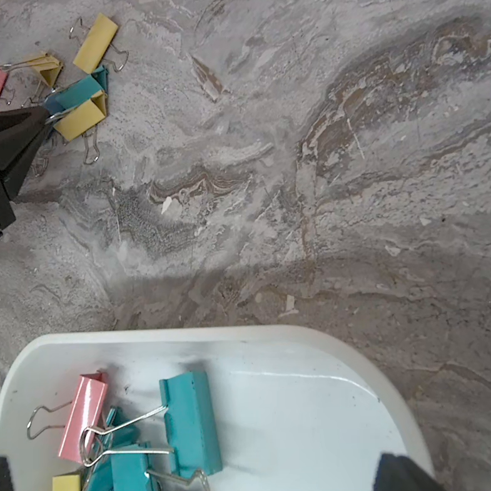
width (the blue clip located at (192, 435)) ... 0.03 metres
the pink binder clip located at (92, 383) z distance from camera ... 0.28 metres
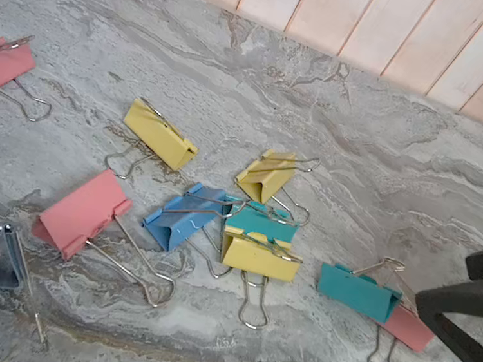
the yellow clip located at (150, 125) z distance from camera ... 0.30 metres
